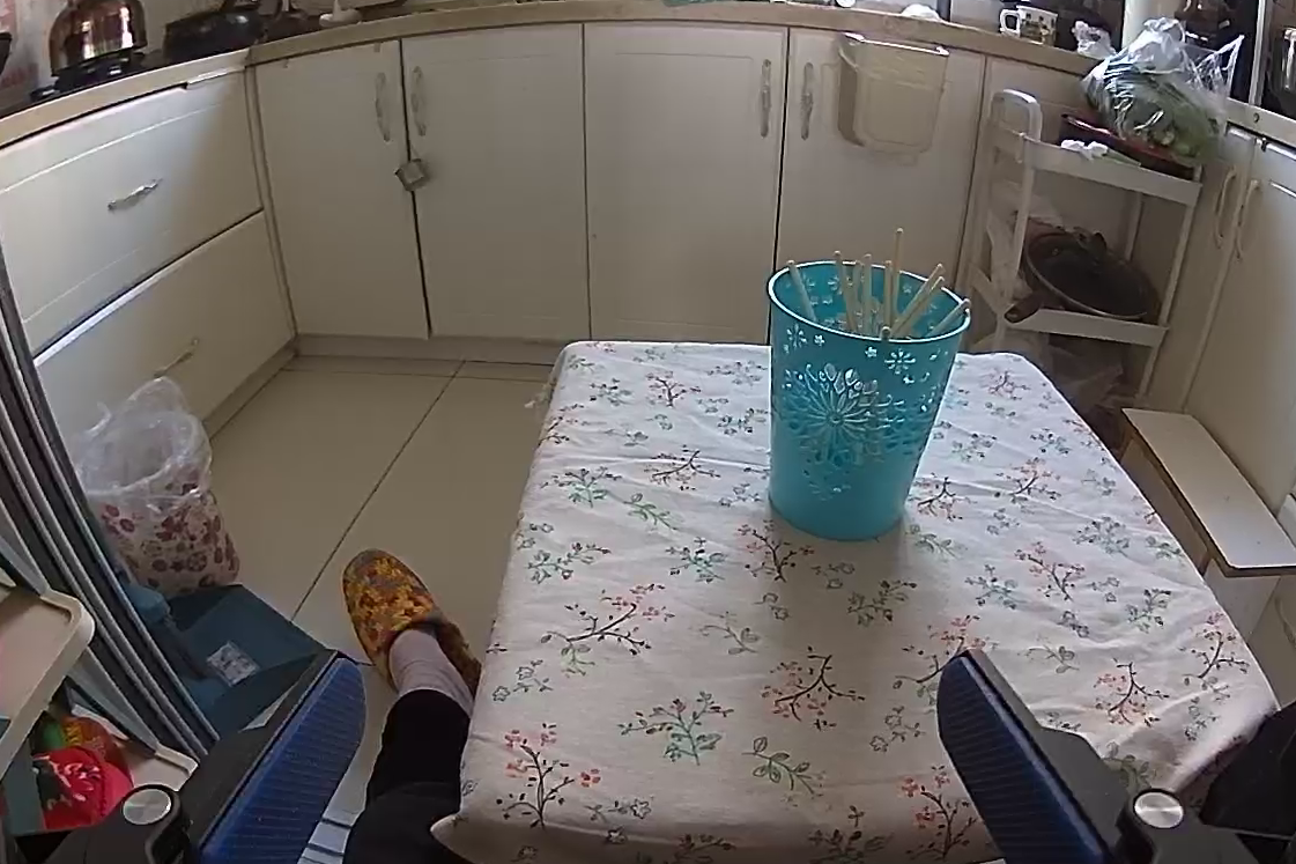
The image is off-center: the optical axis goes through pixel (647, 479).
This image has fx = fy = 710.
**What translation vector, in mm, points from the camera to the teal perforated cup? Axes: x right, y down, z forward.**
(124, -21, 414)

**Using the camera axes x right, y down, z forward, what are the x, y, z coordinates of the patterned slipper in mm?**
(-305, 187, 837)

